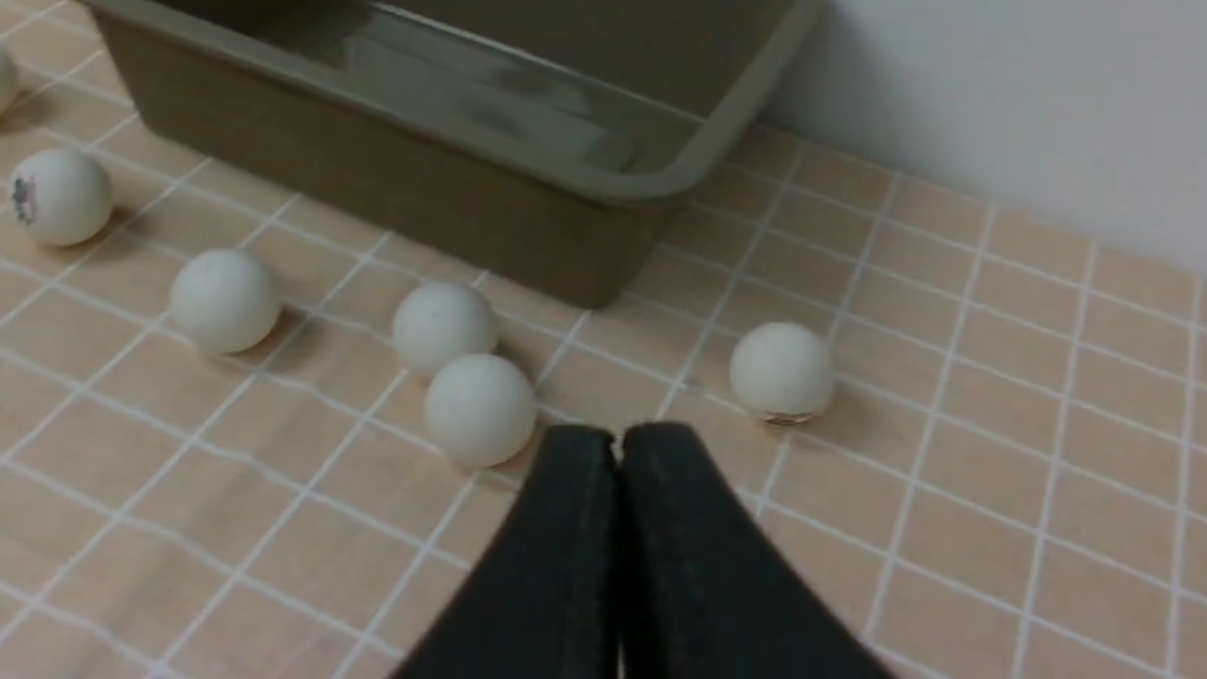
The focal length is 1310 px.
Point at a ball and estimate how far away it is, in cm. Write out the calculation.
Position in the image: (57, 184)
Edges: (60, 148), (60, 245)
Size in pixels = 245 - 148 = 97 px
True size ≈ 3.9 cm
Depth = focal length × true size / size in pixels = 1310 × 3.9 / 97 = 52.7 cm
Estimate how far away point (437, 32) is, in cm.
71.4
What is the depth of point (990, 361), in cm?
55.8
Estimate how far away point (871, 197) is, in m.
0.64
